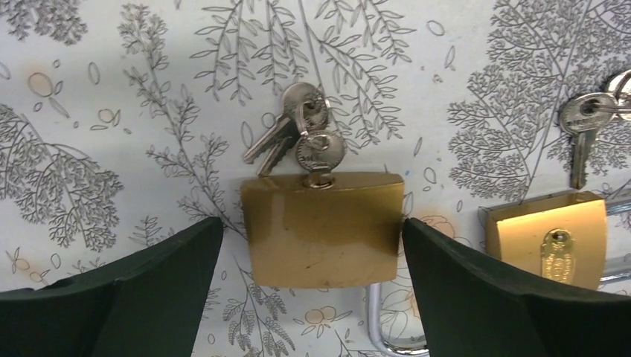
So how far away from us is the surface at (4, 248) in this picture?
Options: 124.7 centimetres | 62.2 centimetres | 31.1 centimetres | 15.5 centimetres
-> 15.5 centimetres
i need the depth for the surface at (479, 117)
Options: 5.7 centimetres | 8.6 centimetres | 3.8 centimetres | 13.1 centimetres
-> 13.1 centimetres
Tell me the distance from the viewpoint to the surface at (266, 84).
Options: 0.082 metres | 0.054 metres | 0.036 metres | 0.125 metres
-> 0.125 metres
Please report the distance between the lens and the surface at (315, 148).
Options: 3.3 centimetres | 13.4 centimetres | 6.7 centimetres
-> 13.4 centimetres
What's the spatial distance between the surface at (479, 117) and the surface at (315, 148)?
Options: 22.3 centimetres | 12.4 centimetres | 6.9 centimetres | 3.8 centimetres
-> 6.9 centimetres
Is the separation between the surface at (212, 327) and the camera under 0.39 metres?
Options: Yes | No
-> Yes
